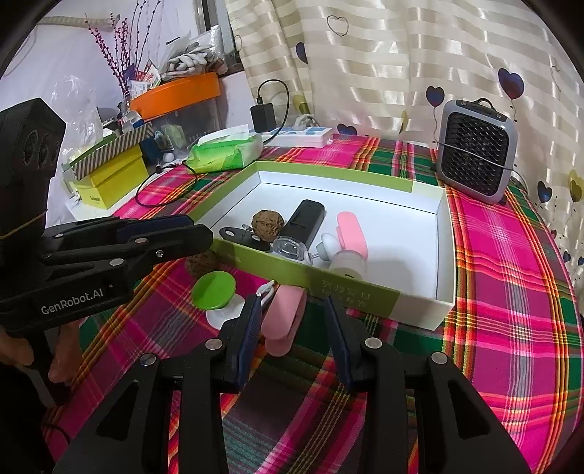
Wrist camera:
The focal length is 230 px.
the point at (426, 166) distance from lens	32 centimetres
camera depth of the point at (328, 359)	13 centimetres
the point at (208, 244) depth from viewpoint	14 centimetres
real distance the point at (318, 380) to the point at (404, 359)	7 centimetres
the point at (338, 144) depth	42 centimetres
